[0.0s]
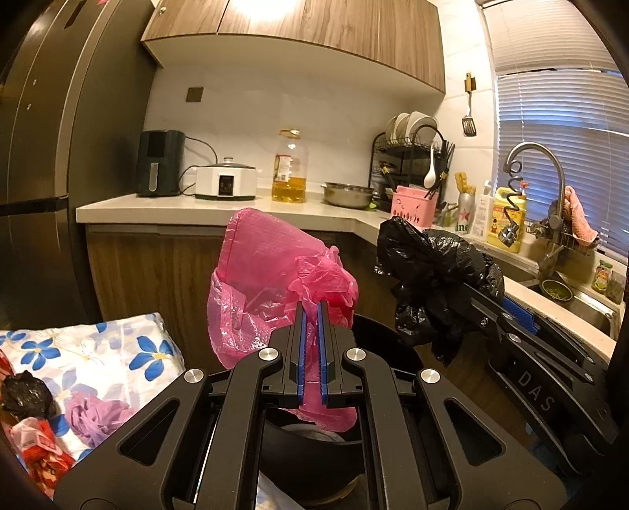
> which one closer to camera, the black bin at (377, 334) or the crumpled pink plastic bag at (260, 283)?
the crumpled pink plastic bag
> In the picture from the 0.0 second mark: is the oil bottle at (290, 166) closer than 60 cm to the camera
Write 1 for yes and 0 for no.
0
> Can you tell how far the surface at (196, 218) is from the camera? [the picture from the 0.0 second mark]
64.5 cm
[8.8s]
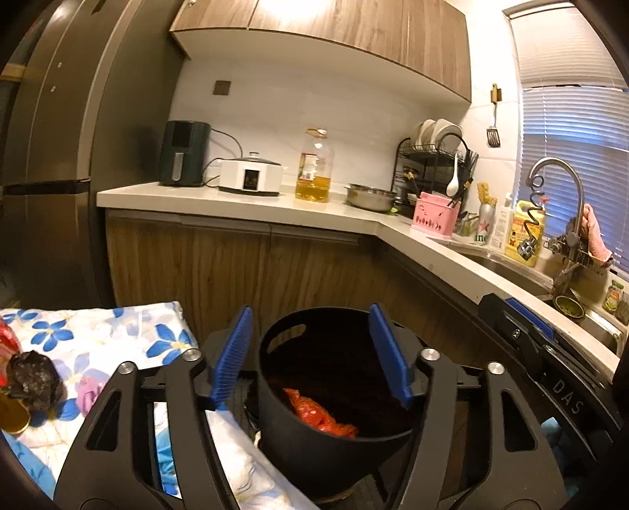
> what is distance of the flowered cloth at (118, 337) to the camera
27.0 cm
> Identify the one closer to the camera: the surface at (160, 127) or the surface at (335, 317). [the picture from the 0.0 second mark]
the surface at (335, 317)
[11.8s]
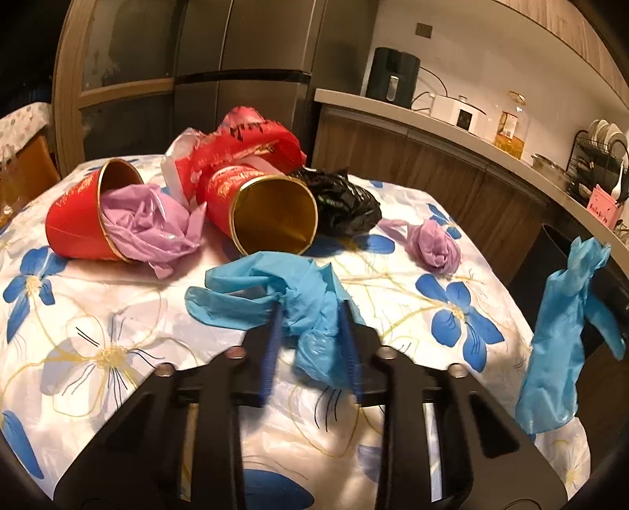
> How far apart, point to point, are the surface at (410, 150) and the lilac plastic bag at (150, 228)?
77.9 cm
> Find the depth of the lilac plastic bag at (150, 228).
12.8 cm
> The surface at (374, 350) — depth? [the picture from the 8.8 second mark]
34.9 cm
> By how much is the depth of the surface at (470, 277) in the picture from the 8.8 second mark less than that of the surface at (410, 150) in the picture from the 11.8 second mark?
33.6 cm
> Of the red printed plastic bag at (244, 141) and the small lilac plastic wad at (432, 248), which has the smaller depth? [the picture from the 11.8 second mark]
the red printed plastic bag
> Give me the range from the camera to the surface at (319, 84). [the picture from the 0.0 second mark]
111.3 cm
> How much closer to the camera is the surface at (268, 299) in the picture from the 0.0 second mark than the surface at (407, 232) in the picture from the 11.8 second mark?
10.6 cm
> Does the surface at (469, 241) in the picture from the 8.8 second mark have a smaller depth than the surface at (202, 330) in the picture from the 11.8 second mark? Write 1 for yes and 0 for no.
0
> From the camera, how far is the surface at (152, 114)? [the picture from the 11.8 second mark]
84.3 cm
